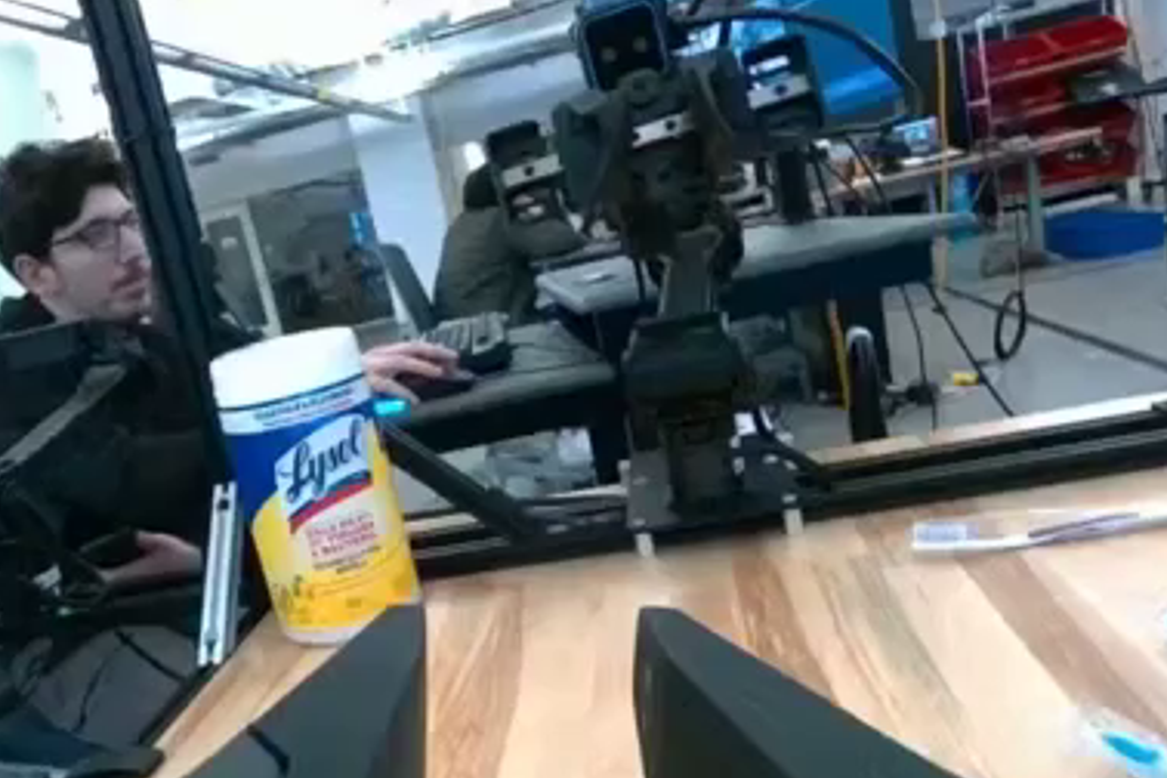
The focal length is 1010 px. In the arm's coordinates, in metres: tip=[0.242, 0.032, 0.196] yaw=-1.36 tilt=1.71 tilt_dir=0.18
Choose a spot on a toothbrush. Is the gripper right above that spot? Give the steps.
Toothbrush: pixel (1159, 767)
Spot straight below the gripper: below the picture
Offset right in the picture ≈ 0.221 m
Offset up in the picture ≈ 0.238 m
Picture right, in the arm's axes = (cos(yaw), sin(yaw)) = (cos(-1.36), sin(-1.36)) = (0.209, -0.978)
Picture up, in the arm's axes = (-sin(yaw), cos(yaw)) = (0.978, 0.209)
Move = offset right × picture right + offset up × picture up = 0.221 × (0.209, -0.978) + 0.238 × (0.978, 0.209) = (0.279, -0.166) m
New position = tip + move = (0.242, 0.032) + (0.279, -0.166) = (0.521, -0.134) m
Distance to move = √(0.279² + (-0.166)²) = 0.325 m
Lined up (within 0.02 m)? 0.325 ≥ 0.02, so no
